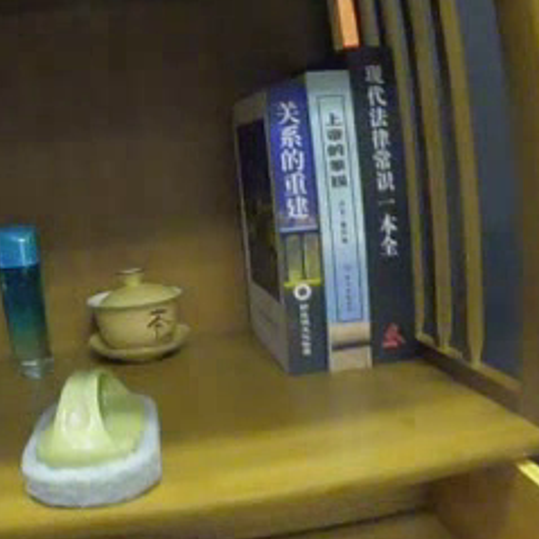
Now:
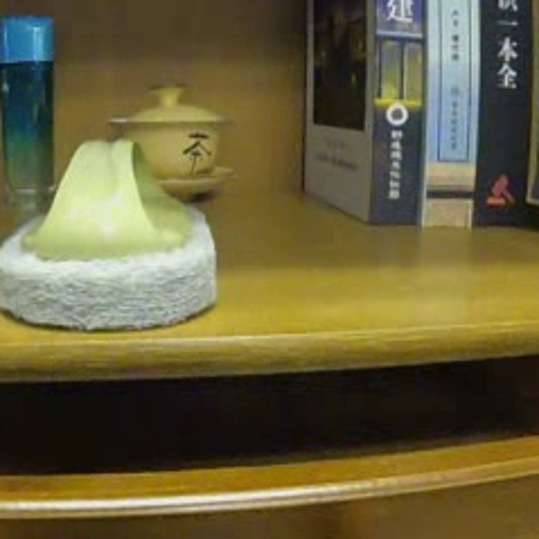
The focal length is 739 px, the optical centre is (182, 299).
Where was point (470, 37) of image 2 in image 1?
[355, 220]
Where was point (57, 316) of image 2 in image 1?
[64, 501]
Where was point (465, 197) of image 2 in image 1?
[364, 345]
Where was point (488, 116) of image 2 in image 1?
[375, 280]
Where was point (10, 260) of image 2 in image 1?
[29, 468]
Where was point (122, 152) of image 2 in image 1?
[94, 383]
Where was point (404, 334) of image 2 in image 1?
[278, 494]
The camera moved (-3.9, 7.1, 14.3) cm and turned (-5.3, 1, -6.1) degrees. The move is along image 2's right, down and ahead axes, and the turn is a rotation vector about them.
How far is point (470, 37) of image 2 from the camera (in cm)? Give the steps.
In image 1: (355, 220)
Lens distortion: too large to triangulate
Depth ~ 37.9 cm
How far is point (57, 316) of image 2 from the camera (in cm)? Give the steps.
In image 1: (64, 501)
Lens distortion: too large to triangulate
Depth ~ 22.6 cm
